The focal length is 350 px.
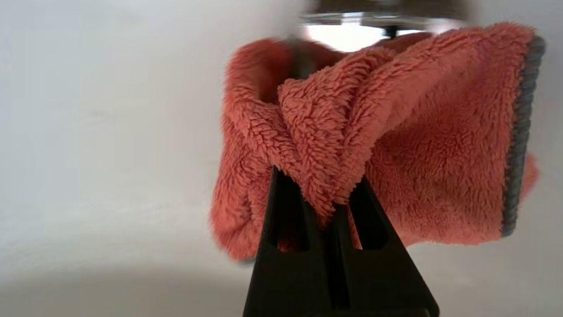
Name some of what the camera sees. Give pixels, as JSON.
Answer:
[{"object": "orange-red towel", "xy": [415, 139]}]

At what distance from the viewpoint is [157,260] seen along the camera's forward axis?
21.7cm

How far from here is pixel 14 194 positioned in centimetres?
22.2

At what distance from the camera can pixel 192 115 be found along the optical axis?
19.9cm

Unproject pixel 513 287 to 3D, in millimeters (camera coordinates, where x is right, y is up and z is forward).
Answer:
(113, -63, 165)

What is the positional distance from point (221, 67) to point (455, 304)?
0.175 meters

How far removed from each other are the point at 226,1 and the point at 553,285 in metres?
0.208

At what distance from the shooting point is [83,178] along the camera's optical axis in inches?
8.66

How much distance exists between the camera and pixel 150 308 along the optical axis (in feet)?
0.714

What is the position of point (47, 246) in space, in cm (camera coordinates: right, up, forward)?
(-14.8, -5.6, 22.0)

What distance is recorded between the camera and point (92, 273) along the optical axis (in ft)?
0.717

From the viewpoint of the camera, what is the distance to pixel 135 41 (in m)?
0.193

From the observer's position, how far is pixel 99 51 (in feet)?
0.653

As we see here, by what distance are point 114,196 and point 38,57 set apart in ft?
0.307

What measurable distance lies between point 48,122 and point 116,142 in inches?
1.80
